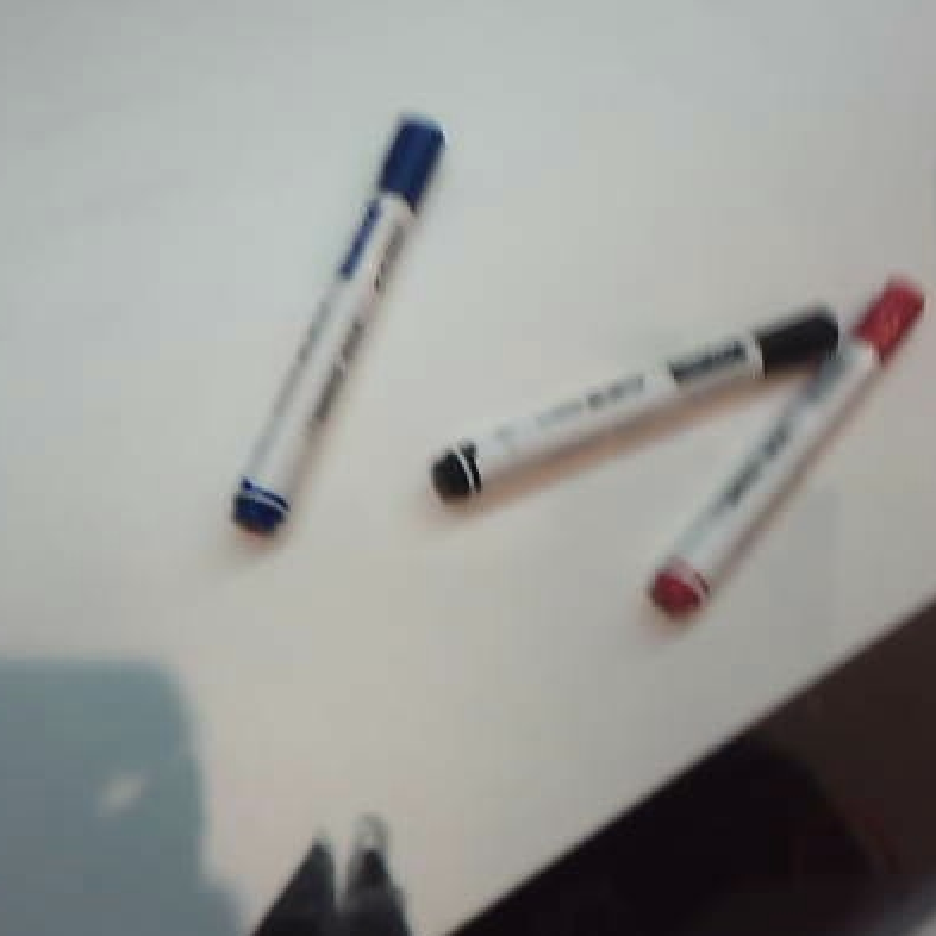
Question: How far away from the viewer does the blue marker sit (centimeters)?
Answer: About 32.1 cm.

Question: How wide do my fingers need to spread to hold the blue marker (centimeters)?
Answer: About 1.7 cm.

